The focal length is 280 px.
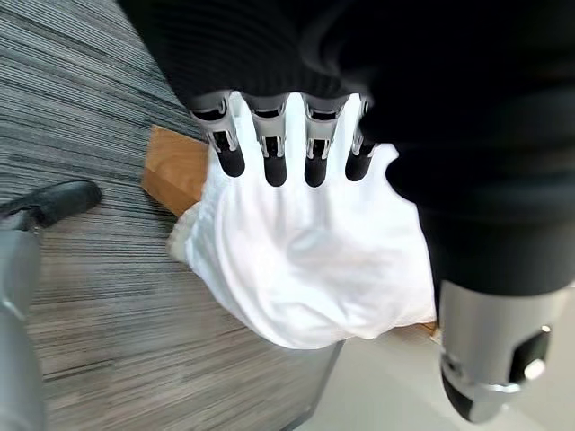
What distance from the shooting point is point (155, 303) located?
76.2cm

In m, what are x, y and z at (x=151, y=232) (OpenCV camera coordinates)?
(-0.345, 0.000, 0.684)

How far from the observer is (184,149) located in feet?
1.602

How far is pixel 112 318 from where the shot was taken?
2.295 feet

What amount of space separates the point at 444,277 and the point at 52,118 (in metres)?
0.659

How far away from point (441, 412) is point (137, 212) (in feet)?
4.791

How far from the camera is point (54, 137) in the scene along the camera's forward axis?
504 millimetres

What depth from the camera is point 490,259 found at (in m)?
0.064

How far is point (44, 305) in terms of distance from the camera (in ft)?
1.943

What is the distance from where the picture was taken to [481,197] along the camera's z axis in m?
0.058

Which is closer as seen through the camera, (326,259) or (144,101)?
(326,259)

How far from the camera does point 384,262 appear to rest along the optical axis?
0.930ft

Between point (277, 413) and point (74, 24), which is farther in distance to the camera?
point (277, 413)

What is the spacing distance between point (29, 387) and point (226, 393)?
103.0 centimetres

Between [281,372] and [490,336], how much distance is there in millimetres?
1404

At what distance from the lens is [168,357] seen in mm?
855

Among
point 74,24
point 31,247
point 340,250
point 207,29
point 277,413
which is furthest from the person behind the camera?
point 277,413

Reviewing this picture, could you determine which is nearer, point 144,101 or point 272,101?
point 272,101

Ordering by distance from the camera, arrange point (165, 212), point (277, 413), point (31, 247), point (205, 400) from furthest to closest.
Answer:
1. point (277, 413)
2. point (205, 400)
3. point (165, 212)
4. point (31, 247)

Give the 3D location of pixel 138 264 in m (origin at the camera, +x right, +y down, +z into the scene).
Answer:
(-0.379, 0.080, 0.692)

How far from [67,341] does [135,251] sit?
0.250m

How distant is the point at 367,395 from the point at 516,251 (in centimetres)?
171.2

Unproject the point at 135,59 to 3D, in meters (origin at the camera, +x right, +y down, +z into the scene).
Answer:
(-0.304, -0.332, 0.542)
